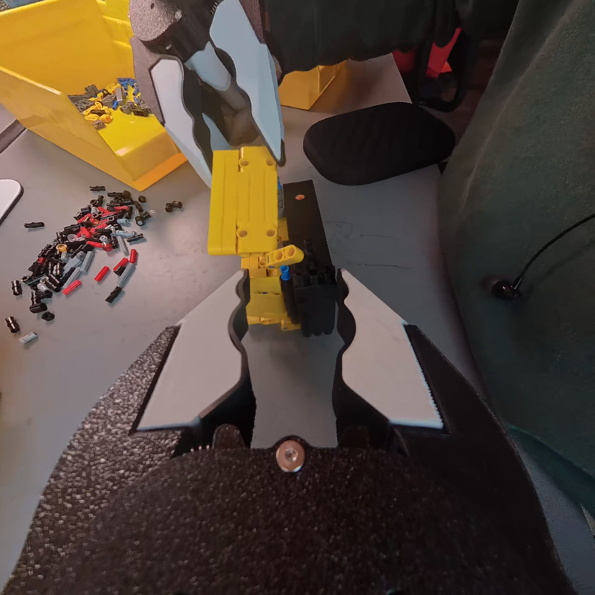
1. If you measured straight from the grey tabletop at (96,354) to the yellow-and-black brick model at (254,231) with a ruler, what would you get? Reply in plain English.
distance from the grey tabletop at (96,354) to the yellow-and-black brick model at (254,231) is roughly 16.9 centimetres
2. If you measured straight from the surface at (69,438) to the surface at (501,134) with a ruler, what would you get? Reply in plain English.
distance from the surface at (69,438) to the surface at (501,134) is roughly 37.0 centimetres
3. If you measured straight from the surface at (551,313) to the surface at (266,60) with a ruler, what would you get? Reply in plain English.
distance from the surface at (551,313) to the surface at (266,60) is roughly 21.7 centimetres
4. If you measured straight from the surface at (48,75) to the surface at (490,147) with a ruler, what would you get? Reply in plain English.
distance from the surface at (48,75) to the surface at (490,147) is roughly 58.2 centimetres
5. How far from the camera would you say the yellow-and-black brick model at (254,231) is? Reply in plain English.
The photo places the yellow-and-black brick model at (254,231) at a depth of 14.0 centimetres.
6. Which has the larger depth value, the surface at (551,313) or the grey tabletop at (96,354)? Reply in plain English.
Between the grey tabletop at (96,354) and the surface at (551,313), the one that lies farther from the camera is the grey tabletop at (96,354).
